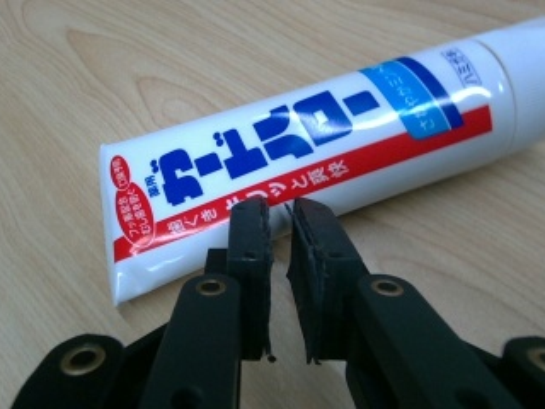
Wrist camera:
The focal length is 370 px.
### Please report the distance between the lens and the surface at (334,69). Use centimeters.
About 15.6 centimeters

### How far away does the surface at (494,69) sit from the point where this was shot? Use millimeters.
About 111 millimeters

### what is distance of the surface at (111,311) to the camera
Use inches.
About 4.7 inches

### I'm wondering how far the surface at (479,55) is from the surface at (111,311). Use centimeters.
About 14.0 centimeters

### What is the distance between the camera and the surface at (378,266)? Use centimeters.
About 12.1 centimeters

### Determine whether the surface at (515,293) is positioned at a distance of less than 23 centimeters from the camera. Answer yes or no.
Yes

